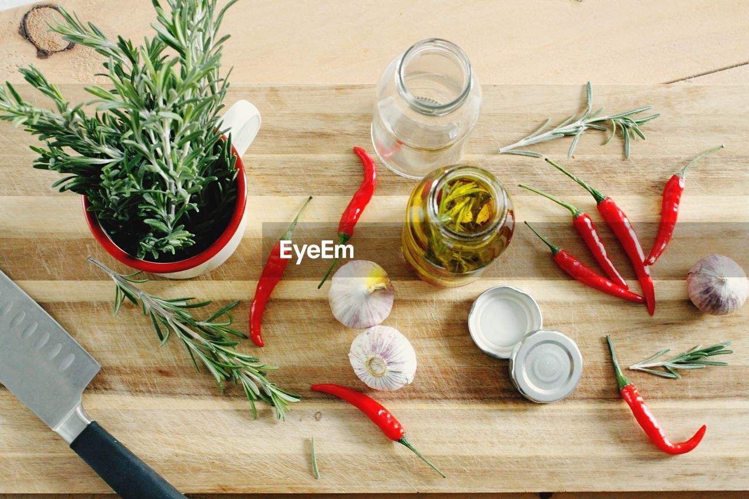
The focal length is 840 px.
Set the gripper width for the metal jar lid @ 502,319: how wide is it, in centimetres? It measures about 4.7 centimetres.
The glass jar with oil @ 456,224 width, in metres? I'd say 0.062 metres.
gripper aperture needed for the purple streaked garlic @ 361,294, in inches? Somewhere near 1.6 inches.
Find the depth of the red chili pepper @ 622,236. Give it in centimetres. About 55.1 centimetres from the camera.
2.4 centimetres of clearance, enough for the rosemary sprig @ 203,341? No
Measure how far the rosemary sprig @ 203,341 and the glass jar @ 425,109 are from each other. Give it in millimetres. Close to 193 millimetres.
